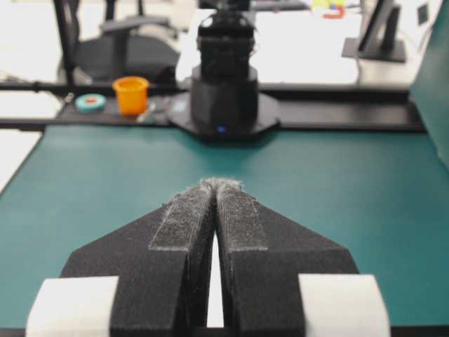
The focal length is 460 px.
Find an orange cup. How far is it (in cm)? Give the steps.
Location: (131, 95)
Opposite edges: (116, 96), (146, 96)
Span in pixels = 146 - 116 = 30 px
Actual span ~ 5.2 cm
Distance from the camera = focal length * actual span / span in pixels = 460 * 5.2 / 30 = 79.7 cm
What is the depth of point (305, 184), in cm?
64.7
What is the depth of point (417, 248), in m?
0.538
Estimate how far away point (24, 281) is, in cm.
49.2
